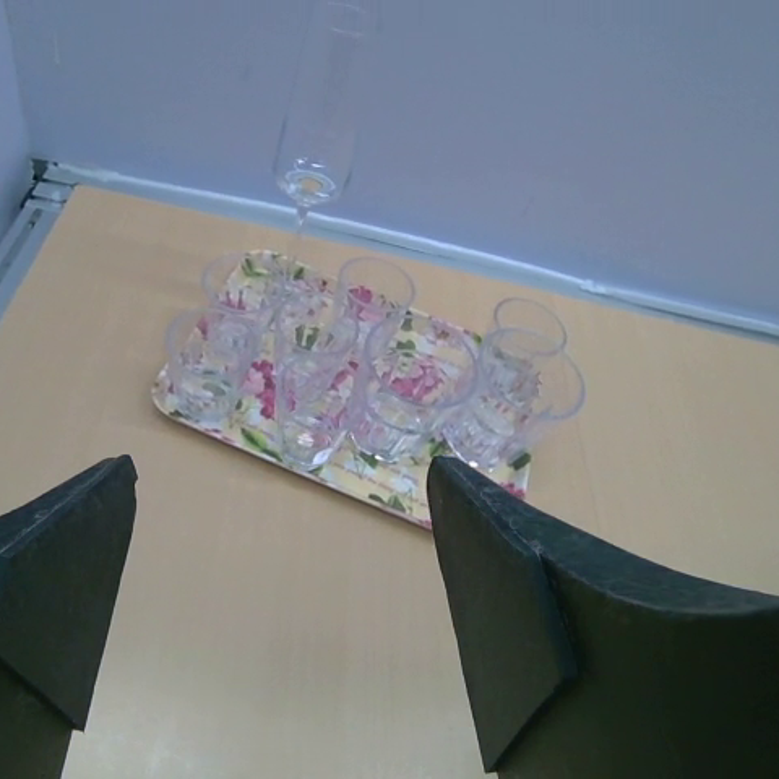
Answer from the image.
L/R of the flowered tray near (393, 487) w.r.t. gripper ... right
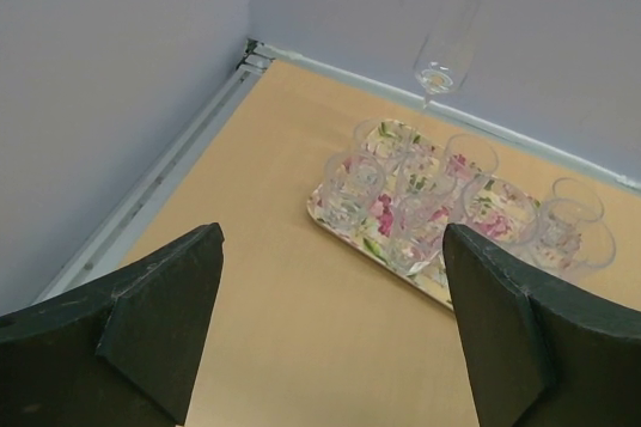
L/R of the flowered tray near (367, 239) w.r.t. gripper ... right
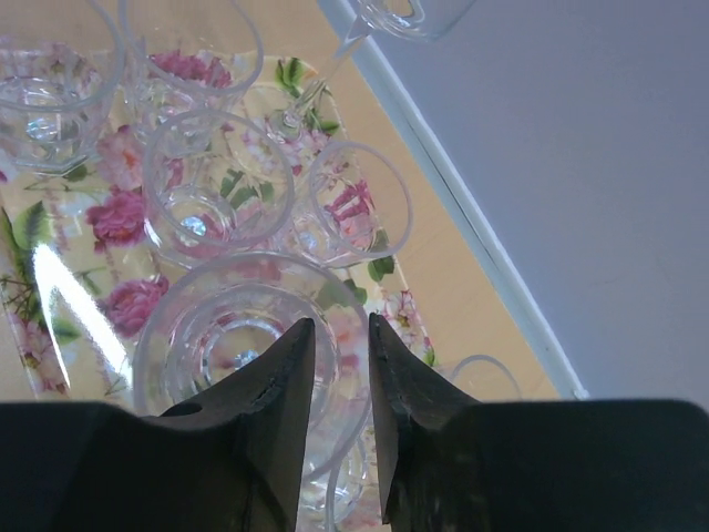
L/R of the flowered tray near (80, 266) w.r.t. gripper ... left
